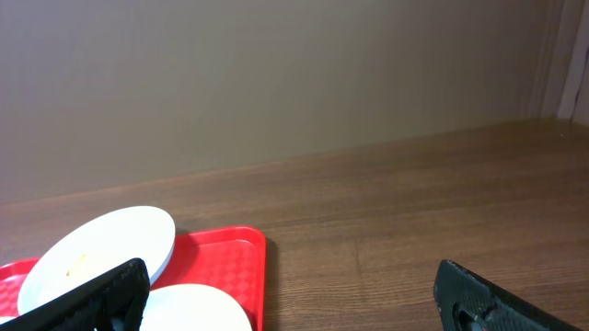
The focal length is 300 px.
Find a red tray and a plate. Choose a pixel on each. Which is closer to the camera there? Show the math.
Red tray: pixel (217, 260), depth ≈ 37.9 cm
Plate: pixel (132, 233), depth ≈ 42.9 cm
Compare the depths: 37.9 < 42.9
Answer: red tray
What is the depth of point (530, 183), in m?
0.424
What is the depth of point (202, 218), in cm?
48.1
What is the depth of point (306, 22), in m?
0.526
